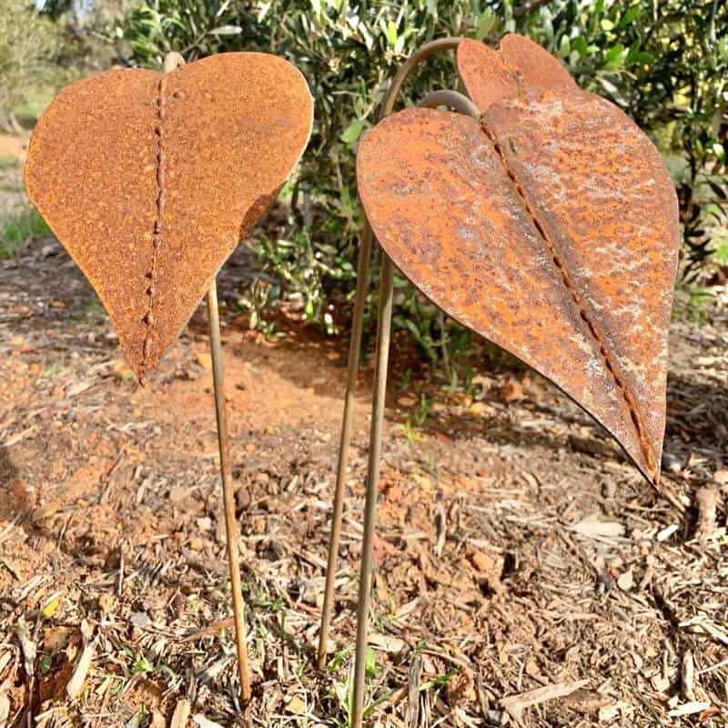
[INFO] the leaf central seam at pixel (581, 308) z distance from camera (inches): 31.0
[INFO] camera-to-metal garden stake at pixel (171, 203) distance (inches): 34.0
[INFO] depth of the point at (281, 95) (inches): 36.6
[INFO] the leaf central seam at pixel (581, 308)–the metal garden stake at pixel (171, 203) distance (inches): 12.5
[INFO] measured distance the point at (123, 244) to the point at (439, 237) (inches): 9.3
[INFO] est. distance the point at (140, 239) to the point at (281, 95) (inches): 7.1
[INFO] the point at (123, 244) distance from lens (inches): 33.3
